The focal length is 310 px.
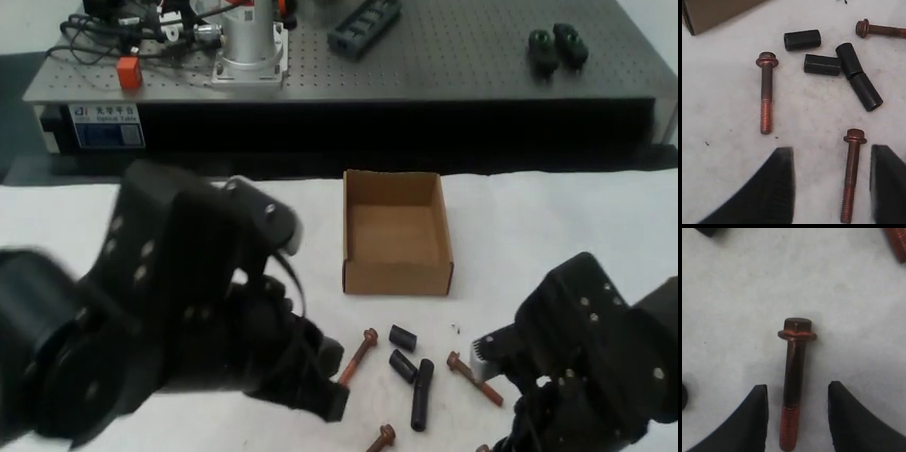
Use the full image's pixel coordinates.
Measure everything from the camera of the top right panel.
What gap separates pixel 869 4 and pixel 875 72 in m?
0.080

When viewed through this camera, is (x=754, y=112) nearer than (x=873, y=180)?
No

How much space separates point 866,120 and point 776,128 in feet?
0.263

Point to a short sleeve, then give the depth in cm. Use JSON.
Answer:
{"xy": [802, 40], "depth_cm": 28.3}

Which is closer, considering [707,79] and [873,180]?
[873,180]

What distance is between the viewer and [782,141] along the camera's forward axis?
0.860ft

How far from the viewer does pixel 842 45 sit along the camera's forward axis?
282mm

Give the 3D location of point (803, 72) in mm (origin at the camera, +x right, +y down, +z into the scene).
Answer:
(8, -36, 284)

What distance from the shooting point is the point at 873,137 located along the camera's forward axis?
27.2 centimetres

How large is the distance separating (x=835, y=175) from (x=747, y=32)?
151mm

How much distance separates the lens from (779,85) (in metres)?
0.277

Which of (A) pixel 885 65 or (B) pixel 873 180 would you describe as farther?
(A) pixel 885 65

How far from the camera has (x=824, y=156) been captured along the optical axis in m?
0.262

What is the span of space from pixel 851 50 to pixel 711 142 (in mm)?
144

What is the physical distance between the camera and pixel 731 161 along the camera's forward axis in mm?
253

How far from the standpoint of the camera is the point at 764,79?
26.8cm

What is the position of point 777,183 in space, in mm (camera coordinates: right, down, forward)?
(-5, 20, 93)

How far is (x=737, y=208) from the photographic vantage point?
0.264 ft

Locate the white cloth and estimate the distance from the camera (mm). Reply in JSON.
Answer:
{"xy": [708, 110], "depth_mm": 263}
